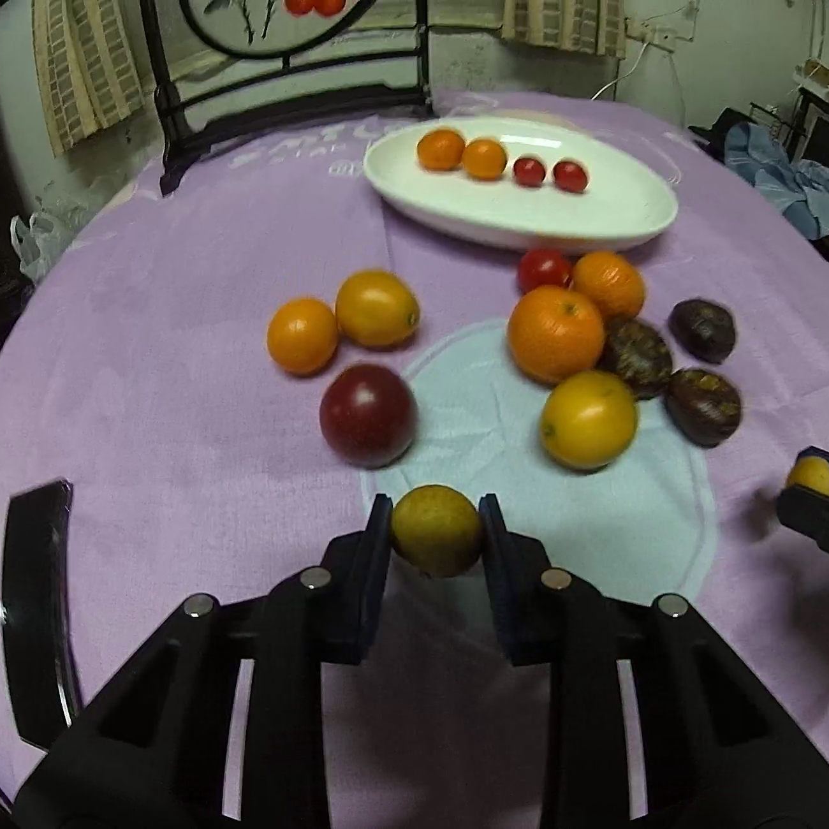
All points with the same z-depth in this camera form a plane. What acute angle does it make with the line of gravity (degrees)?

58

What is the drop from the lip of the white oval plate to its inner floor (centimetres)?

3

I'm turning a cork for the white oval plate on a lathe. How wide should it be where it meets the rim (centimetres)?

24

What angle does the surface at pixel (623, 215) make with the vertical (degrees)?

80

